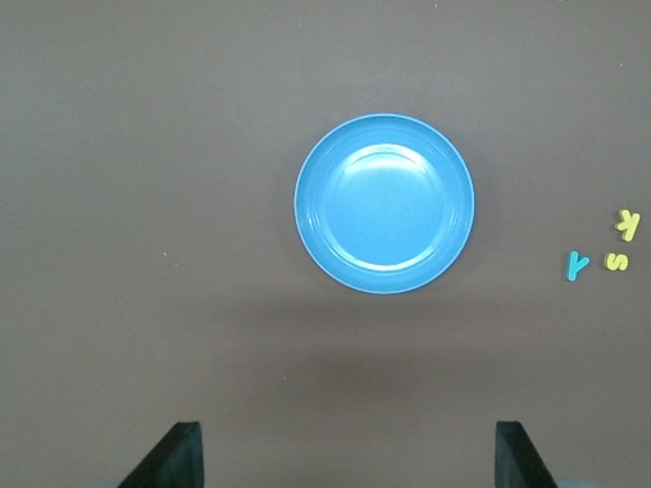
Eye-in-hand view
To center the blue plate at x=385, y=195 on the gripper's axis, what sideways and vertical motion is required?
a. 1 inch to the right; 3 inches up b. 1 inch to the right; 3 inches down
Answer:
a
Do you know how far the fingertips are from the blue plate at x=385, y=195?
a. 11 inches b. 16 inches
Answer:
b
